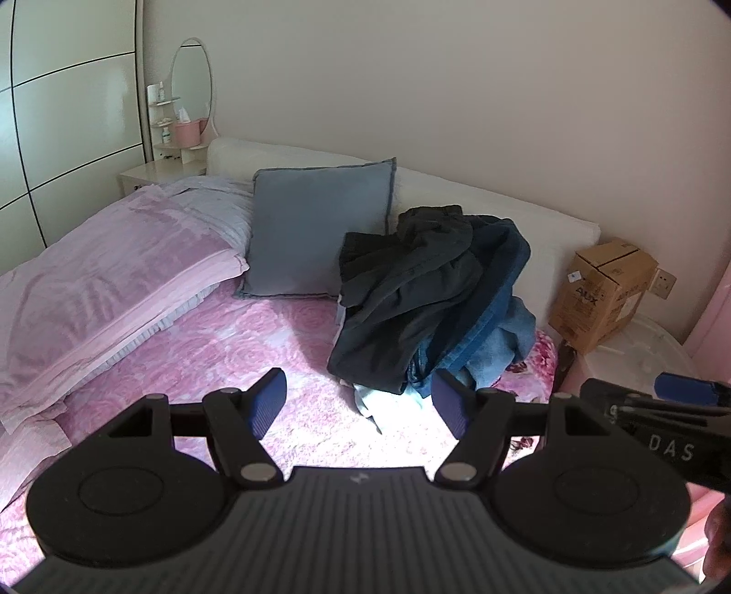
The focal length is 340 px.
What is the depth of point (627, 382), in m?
0.66
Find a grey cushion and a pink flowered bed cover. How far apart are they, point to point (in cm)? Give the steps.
Grey cushion: pixel (305, 211), depth ≈ 88.0 cm
Pink flowered bed cover: pixel (227, 341), depth ≈ 77.6 cm
Difference in the image plane ≈ 37.5 cm
Depth difference = 88.0 - 77.6 = 10.4 cm
Distance = sqrt(difference in the image plane^2 + depth difference^2) = sqrt(37.5^2 + 10.4^2) = 38.9 cm
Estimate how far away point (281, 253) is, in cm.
87.9
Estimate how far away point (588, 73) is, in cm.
63.3
